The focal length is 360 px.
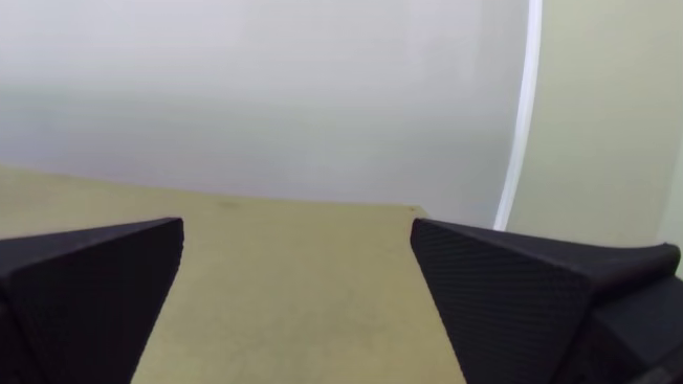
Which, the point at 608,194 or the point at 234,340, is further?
the point at 608,194

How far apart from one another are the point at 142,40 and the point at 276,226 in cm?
39.6

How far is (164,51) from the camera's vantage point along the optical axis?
1.724 feet

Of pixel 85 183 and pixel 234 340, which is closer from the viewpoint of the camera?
pixel 234 340

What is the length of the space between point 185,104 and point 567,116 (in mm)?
750

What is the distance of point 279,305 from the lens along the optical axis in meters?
0.316

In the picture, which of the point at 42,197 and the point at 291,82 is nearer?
the point at 42,197

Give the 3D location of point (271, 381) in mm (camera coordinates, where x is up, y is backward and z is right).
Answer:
(-137, -228, -45)

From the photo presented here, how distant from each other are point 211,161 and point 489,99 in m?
0.553

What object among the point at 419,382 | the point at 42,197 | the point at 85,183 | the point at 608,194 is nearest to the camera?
the point at 419,382

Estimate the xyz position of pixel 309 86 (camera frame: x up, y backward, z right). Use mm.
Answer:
(180, -595, -53)

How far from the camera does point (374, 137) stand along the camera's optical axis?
0.650 meters

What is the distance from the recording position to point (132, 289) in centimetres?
7.1

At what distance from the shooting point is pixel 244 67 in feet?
1.845

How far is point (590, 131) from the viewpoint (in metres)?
0.613

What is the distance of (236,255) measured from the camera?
38.2 cm

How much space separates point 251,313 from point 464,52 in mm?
585

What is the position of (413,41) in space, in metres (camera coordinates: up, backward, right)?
(0.266, -0.599, 0.134)

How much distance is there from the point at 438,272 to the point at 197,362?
0.213 m

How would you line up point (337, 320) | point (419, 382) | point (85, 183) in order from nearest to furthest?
1. point (419, 382)
2. point (337, 320)
3. point (85, 183)

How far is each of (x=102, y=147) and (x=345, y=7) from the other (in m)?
0.513

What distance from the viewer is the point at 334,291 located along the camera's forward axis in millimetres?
350

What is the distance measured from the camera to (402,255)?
1.431ft
